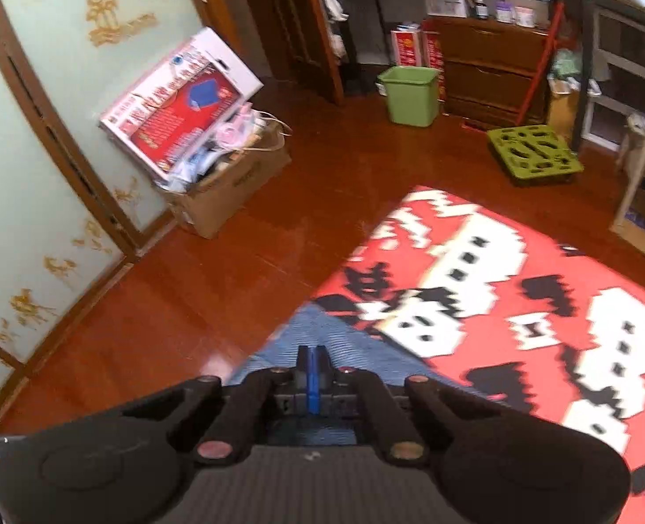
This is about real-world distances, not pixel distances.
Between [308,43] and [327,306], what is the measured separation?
6.190 ft

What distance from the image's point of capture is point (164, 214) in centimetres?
124.6

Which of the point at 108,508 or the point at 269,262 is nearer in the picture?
the point at 108,508

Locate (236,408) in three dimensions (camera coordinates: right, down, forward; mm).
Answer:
(-20, 34, 68)

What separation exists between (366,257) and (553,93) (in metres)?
1.30

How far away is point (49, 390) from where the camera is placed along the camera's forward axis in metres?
0.85

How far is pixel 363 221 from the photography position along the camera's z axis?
101.9cm

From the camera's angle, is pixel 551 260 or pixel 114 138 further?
pixel 114 138

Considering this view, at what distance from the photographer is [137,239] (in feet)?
3.90

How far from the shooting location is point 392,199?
1.06 meters

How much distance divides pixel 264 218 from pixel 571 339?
107.5cm

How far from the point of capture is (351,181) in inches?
46.13

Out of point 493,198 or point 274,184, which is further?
point 274,184

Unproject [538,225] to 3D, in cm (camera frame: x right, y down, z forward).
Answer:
(66.0, -11.8, 84.2)

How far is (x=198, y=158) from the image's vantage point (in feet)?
3.43

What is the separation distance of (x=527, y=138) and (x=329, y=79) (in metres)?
1.07

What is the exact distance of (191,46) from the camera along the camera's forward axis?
3.135 feet

